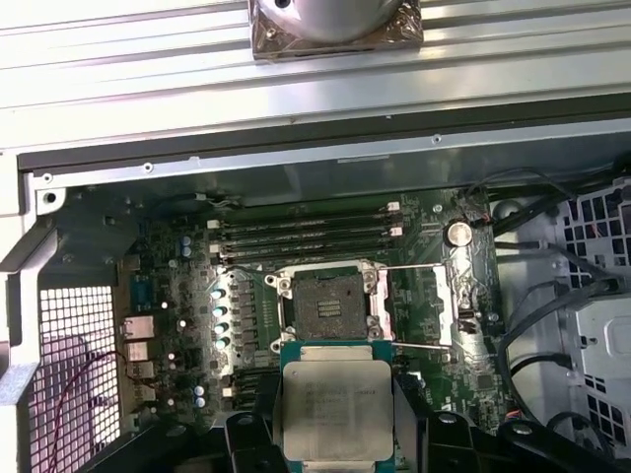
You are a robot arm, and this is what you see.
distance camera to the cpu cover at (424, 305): 324 millimetres
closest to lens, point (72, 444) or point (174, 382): point (72, 444)
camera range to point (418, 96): 359 millimetres
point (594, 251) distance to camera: 297 millimetres
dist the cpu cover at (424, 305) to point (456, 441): 233 millimetres
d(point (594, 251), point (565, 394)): 127 millimetres
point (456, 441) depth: 98 millimetres
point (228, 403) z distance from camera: 309 millimetres
